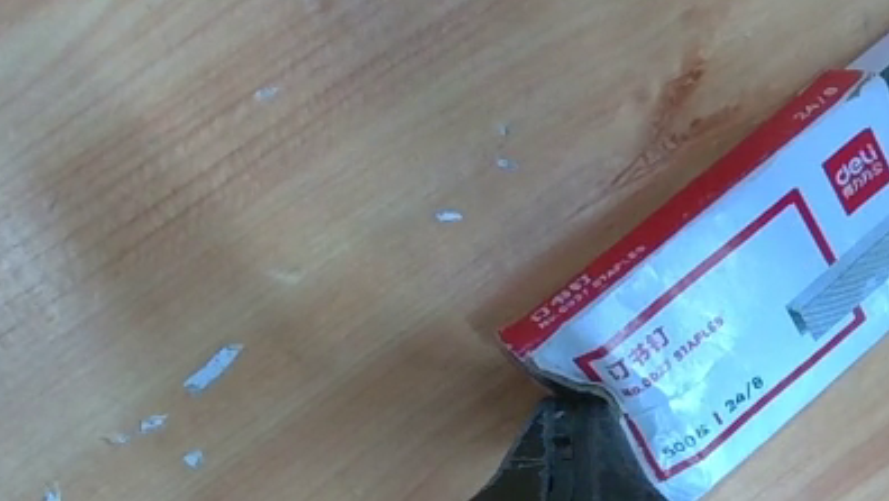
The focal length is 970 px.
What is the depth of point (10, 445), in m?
0.124
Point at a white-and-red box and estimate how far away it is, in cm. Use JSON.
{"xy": [755, 284], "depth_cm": 14.5}
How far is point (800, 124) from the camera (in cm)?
14.6
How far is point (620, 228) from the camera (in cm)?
14.8
